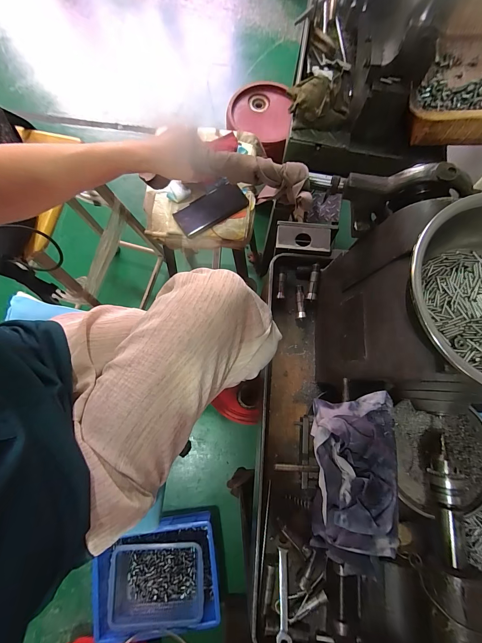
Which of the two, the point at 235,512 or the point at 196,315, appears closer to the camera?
the point at 196,315

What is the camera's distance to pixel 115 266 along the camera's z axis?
4.349 feet

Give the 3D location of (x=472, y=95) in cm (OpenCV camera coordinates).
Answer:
(54.3, -52.9, 67.6)

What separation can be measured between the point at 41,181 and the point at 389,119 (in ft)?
2.24

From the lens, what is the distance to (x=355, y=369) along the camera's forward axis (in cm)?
40.7

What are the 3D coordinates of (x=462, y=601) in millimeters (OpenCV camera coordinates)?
(210, 266, 256)

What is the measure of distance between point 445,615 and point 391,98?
0.80 meters

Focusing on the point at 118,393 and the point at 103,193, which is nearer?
the point at 118,393

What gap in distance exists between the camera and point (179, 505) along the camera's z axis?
1060mm

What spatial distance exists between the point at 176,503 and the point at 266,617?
724 mm

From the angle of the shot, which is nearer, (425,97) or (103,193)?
(425,97)

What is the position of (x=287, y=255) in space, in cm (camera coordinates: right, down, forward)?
(9.6, -13.5, 58.4)

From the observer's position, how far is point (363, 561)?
28.4 cm

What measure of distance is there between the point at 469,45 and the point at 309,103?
1.545ft

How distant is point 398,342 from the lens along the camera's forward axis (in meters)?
0.33

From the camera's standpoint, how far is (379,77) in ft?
1.86

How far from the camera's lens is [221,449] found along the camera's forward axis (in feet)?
3.67

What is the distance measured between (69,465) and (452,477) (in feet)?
1.35

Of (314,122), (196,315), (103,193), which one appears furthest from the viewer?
(103,193)

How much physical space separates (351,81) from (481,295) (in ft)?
2.45

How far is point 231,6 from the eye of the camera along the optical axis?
1814 mm

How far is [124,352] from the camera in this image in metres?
0.35

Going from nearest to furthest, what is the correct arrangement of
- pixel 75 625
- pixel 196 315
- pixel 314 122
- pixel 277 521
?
1. pixel 196 315
2. pixel 277 521
3. pixel 314 122
4. pixel 75 625
